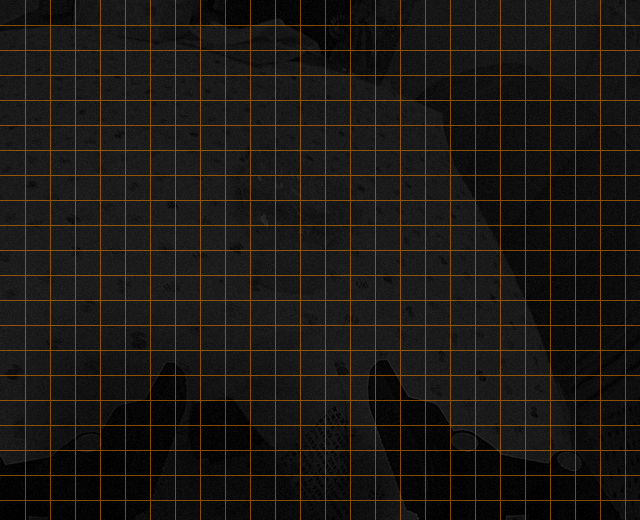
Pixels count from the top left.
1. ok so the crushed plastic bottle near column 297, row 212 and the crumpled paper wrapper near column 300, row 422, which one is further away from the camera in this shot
The crushed plastic bottle.
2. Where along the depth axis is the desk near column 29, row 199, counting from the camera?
Its depth is about 0.162 metres.
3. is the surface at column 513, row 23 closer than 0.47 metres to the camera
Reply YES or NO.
NO.
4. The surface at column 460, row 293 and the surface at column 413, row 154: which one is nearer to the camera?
The surface at column 460, row 293 sits closer.
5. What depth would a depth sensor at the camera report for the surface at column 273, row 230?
The depth is 0.205 metres.
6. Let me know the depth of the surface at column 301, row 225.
Close to 0.197 metres.
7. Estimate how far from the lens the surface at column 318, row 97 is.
Looks like 0.392 metres.
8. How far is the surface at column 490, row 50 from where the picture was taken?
That's 0.864 metres.
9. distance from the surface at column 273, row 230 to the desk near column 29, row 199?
Estimated: 0.141 metres.
